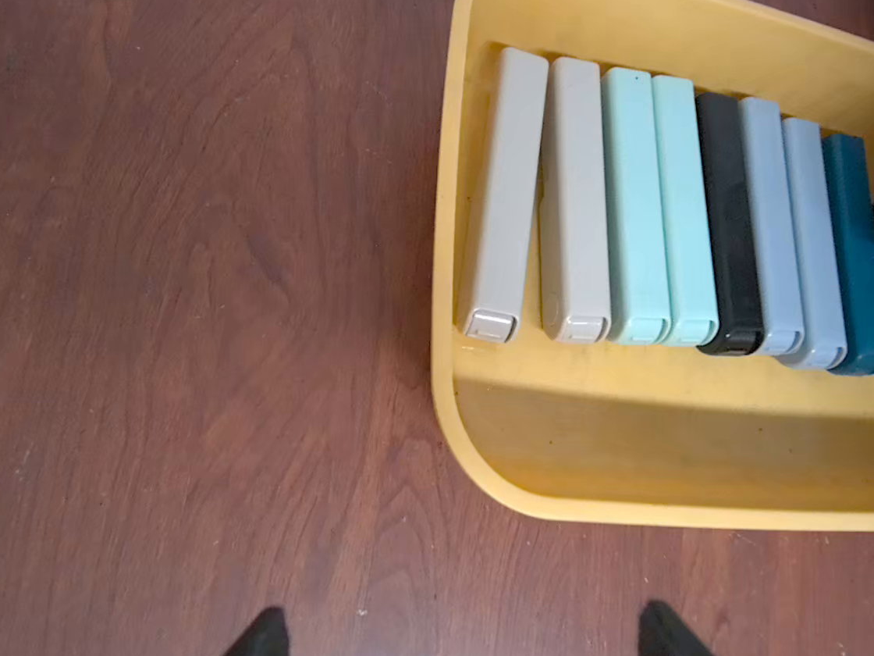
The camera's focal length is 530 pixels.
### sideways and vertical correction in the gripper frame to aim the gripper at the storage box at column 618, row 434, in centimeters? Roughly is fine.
To center the storage box at column 618, row 434 on the tool axis, the gripper moves 8 centimeters to the right and 10 centimeters down.

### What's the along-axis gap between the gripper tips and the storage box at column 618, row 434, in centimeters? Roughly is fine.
Along where the gripper points, the separation between its tips and the storage box is 16 centimeters.

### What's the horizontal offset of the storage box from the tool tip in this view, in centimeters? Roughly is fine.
Measured sideways from the fingers, the position of the storage box is 8 centimeters to the right.

